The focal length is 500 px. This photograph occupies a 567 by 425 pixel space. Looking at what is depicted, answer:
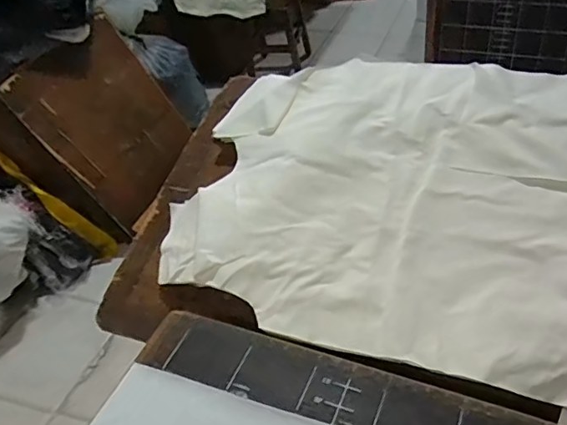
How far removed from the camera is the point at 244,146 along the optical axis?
1009 millimetres

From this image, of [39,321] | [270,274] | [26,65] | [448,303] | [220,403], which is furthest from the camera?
[39,321]

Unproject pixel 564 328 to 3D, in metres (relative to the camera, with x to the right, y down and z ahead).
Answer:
(0.403, 0.168, 0.667)

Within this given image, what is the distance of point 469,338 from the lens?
69.5 centimetres

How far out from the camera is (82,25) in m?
1.98

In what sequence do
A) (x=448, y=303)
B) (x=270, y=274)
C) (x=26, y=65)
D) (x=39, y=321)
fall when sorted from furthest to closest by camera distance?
(x=39, y=321), (x=26, y=65), (x=270, y=274), (x=448, y=303)

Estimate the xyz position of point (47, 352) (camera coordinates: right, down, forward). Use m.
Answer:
(-0.809, 0.492, 1.908)

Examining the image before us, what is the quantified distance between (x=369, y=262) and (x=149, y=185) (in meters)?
1.66

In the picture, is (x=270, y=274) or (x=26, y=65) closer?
(x=270, y=274)

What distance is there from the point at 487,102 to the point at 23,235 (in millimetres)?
1536

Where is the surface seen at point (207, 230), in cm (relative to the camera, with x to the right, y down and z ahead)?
(-12.8, 3.1, 91.0)

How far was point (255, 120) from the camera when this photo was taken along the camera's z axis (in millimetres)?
1016

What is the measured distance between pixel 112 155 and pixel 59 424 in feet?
3.27

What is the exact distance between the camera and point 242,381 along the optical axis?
0.69 m

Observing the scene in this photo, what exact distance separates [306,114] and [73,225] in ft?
4.81

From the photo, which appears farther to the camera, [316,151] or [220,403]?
[316,151]

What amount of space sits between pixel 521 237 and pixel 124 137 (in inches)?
70.72

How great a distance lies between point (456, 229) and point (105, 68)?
68.28 inches

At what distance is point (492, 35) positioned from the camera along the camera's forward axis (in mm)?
1973

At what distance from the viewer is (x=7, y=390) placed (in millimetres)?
1853

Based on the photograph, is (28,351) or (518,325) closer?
(518,325)

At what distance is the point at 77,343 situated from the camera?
6.200ft

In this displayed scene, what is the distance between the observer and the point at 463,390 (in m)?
0.69
